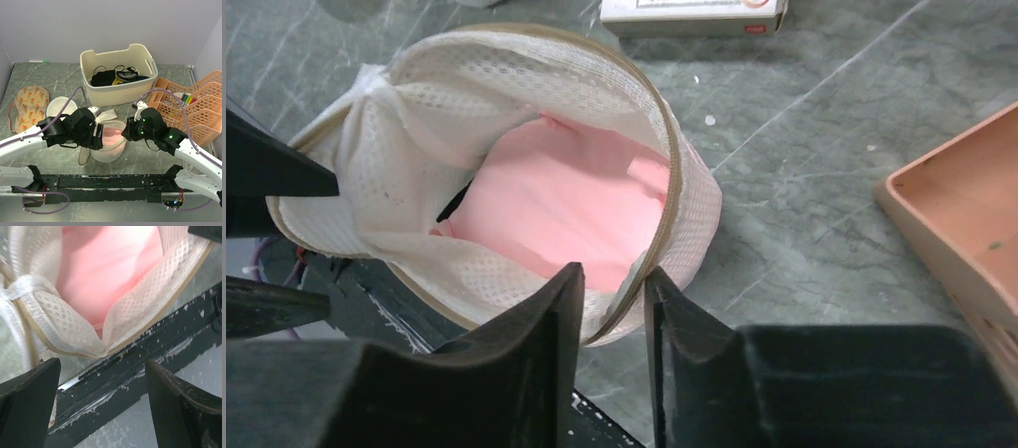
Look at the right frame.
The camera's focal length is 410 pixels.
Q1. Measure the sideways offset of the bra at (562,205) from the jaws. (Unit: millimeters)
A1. left: 31 millimeters

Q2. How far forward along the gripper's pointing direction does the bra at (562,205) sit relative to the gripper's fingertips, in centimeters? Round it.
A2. 7 centimeters

